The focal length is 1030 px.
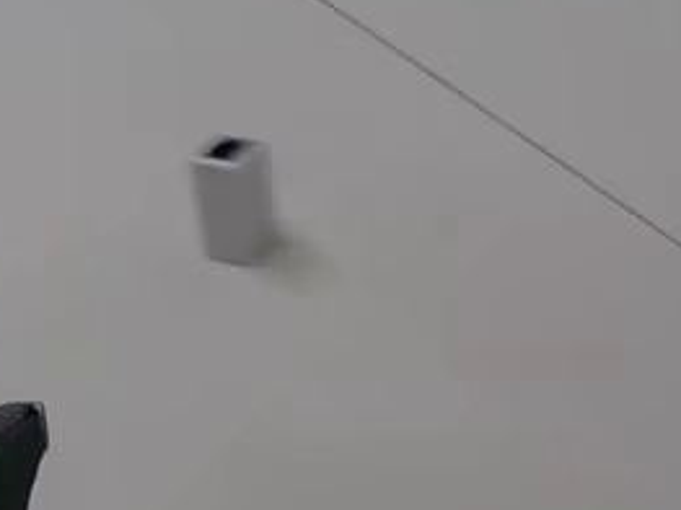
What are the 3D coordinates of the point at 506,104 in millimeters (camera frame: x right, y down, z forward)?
(68, -61, 433)

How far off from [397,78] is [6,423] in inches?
15.26

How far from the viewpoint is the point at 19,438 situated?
9.2cm

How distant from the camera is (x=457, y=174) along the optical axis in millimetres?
384

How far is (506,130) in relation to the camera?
0.41m

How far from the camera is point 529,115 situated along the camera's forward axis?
422mm

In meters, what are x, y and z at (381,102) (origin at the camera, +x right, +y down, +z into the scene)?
(0.017, -0.064, 0.444)

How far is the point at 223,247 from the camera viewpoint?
341 mm

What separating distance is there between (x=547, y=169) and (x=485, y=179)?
2.3 cm

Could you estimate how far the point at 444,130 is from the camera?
416mm

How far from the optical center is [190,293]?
33.0 centimetres

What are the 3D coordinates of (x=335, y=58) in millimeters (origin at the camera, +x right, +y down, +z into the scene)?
(-3, -92, 491)

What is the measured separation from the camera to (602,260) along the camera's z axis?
1.081ft

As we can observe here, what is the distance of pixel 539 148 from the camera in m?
0.40
